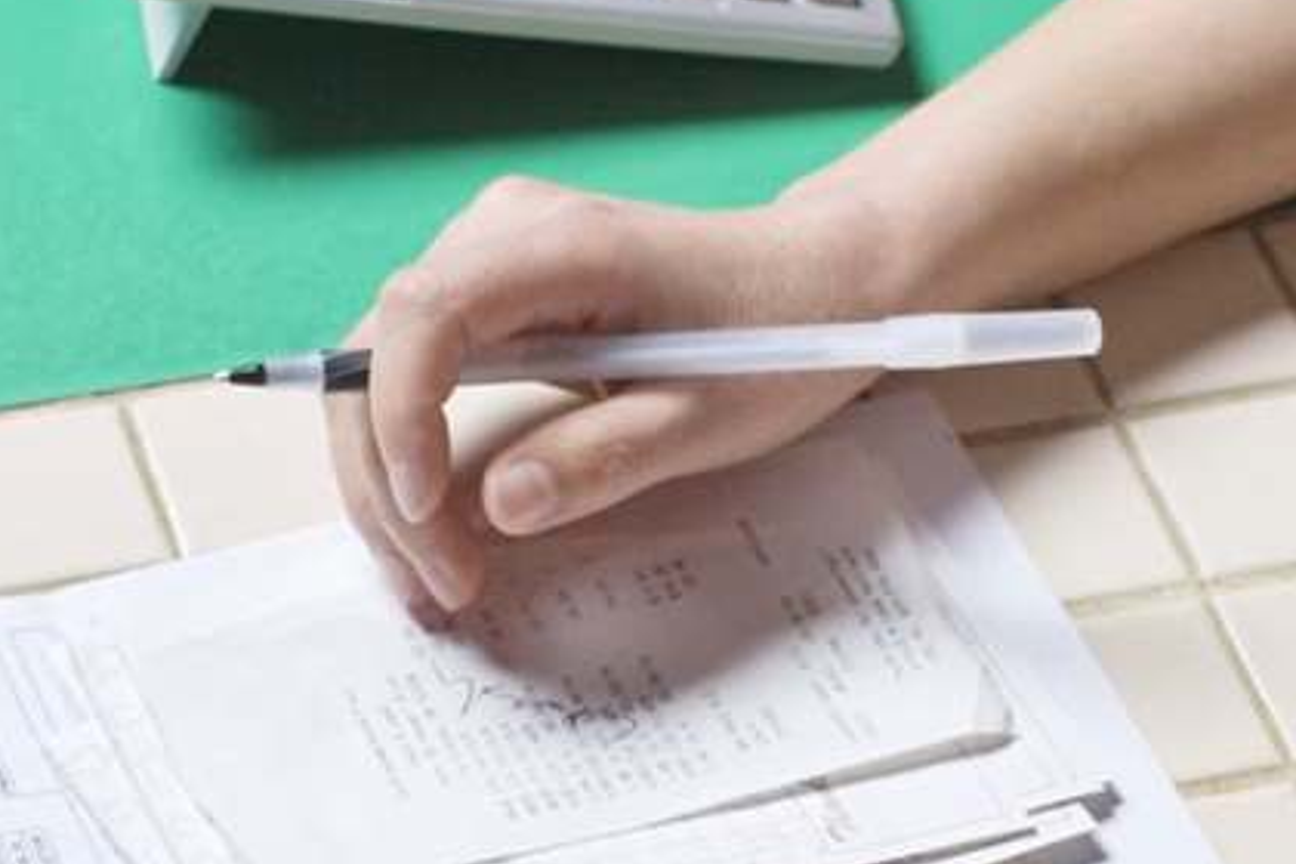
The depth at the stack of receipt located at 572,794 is ninety-five centimetres.
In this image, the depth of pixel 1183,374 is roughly one hundred five centimetres.
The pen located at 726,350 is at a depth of one hundred centimetres.
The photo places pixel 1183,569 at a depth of one hundred one centimetres.
